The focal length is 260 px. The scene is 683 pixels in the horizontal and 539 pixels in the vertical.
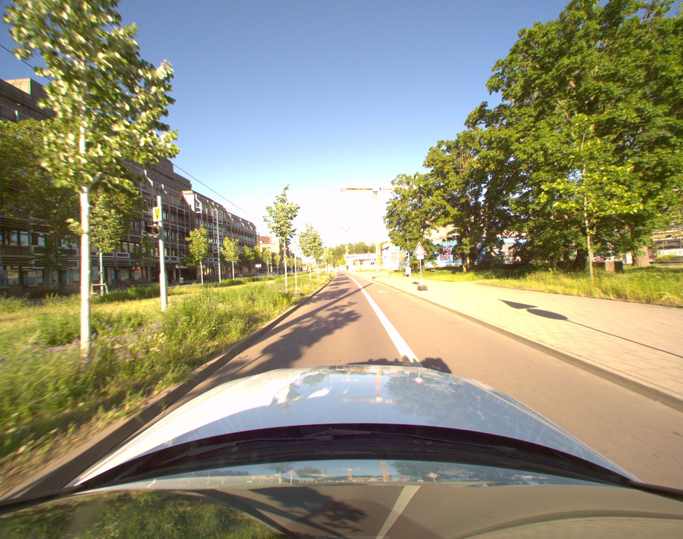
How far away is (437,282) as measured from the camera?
67.5ft

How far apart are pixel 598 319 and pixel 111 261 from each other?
52.3m

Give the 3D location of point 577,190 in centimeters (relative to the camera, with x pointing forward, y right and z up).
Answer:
(1077, 974, 323)

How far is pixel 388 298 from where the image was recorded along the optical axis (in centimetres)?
1323

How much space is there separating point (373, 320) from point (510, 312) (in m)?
4.02

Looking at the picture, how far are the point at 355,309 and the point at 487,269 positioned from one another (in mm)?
20587

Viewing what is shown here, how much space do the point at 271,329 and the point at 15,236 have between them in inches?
1727

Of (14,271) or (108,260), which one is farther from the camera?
(108,260)

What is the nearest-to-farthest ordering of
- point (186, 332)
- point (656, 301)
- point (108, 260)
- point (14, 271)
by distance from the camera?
1. point (186, 332)
2. point (656, 301)
3. point (14, 271)
4. point (108, 260)

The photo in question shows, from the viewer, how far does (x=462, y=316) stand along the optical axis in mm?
7914

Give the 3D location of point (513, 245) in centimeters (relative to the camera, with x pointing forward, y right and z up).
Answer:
(2509, 1637, 219)

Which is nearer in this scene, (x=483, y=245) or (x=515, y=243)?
(x=515, y=243)

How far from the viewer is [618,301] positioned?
8.17 m

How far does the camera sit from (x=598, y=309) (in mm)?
7076

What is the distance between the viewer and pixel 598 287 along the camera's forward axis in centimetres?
1038

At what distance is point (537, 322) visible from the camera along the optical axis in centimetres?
619

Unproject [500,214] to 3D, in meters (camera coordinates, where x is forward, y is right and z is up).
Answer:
(26.60, 16.09, 5.45)

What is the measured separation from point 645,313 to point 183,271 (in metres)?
71.0

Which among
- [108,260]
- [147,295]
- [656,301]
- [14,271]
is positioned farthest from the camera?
[108,260]

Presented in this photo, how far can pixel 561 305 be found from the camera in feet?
26.5

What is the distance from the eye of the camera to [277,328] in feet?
21.9

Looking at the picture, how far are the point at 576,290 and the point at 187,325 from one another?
1328cm

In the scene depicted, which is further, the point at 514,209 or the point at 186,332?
the point at 514,209
